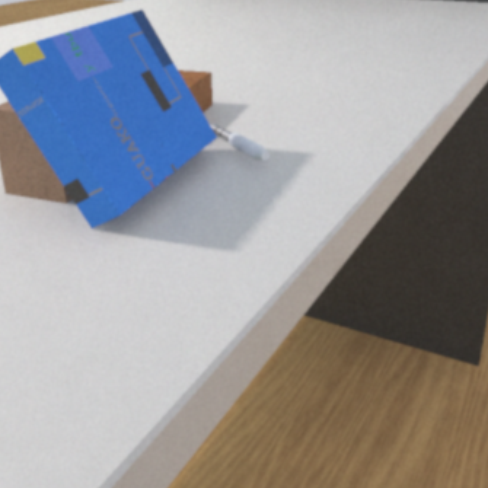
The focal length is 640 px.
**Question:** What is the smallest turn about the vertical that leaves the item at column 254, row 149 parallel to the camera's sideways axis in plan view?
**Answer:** 58 degrees.

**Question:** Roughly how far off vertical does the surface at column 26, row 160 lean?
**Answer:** 0 degrees.

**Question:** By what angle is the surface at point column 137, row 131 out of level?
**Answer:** 59 degrees.

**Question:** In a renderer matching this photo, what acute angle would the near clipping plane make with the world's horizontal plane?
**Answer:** 61 degrees.

